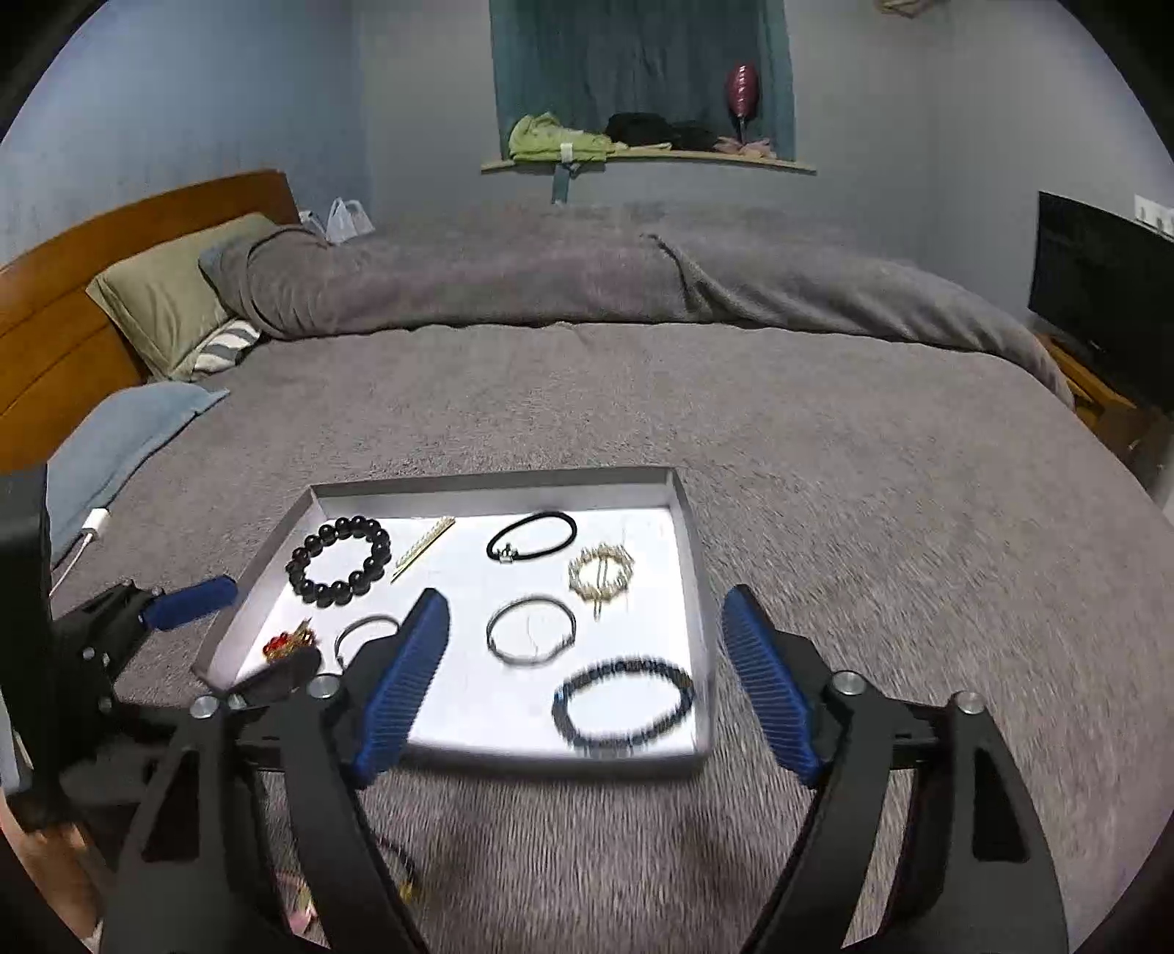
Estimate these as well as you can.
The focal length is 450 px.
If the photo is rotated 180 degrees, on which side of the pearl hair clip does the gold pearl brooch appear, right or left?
left
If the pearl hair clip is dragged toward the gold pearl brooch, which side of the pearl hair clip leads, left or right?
right
